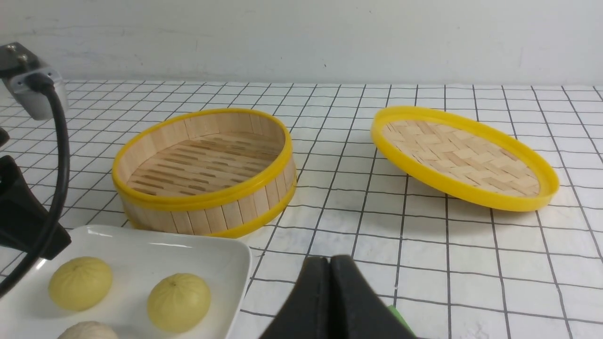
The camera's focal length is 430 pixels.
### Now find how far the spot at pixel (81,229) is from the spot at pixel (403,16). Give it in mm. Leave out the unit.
620

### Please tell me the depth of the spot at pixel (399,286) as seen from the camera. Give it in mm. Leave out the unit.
414

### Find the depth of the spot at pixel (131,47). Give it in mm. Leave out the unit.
952

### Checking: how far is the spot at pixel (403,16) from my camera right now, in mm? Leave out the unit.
766

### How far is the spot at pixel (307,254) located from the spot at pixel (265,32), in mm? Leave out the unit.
541

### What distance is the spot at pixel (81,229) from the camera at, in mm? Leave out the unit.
521

